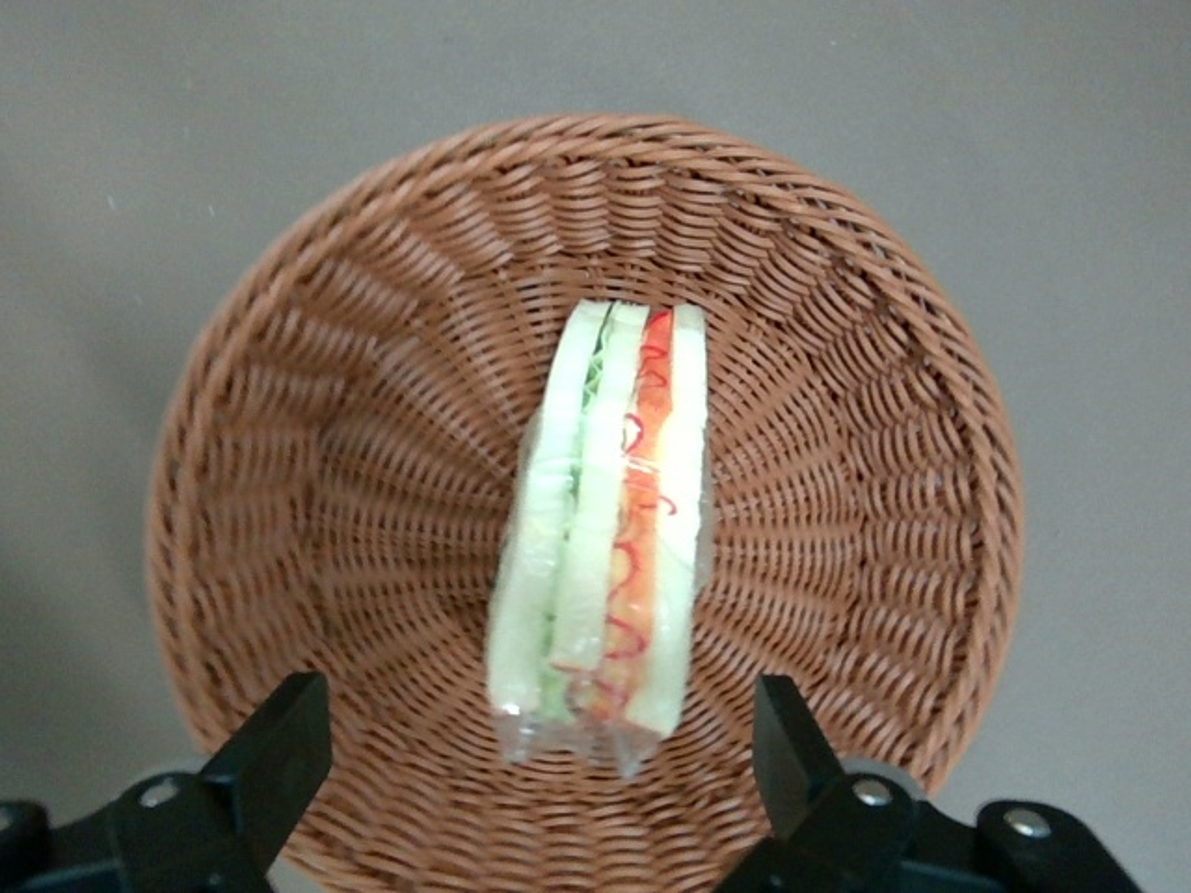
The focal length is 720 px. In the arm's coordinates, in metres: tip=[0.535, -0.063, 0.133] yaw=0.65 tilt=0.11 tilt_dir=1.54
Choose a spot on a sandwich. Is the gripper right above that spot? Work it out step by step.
Sandwich: pixel (600, 531)
Where the gripper would land: (547, 674)
Error right in the picture ≈ 0.015 m
Error up in the picture ≈ 0.029 m
Picture right, in the arm's axes = (cos(yaw), sin(yaw)) = (cos(0.65), sin(0.65)) = (0.796, 0.605)
Picture up, in the arm's axes = (-sin(yaw), cos(yaw)) = (-0.605, 0.796)
Move = error right * picture right + error up * picture up = 0.015 * (0.796, 0.605) + 0.029 * (-0.605, 0.796) = (-0.006, 0.032) m
Goal = tip + move = (0.535, -0.063) + (-0.006, 0.032) = (0.529, -0.031) m
Distance to move = sqrt((-0.006)^2 + 0.032^2) = 0.033 m
Lined up (within 0.02 m)? 0.033 >= 0.02, so no
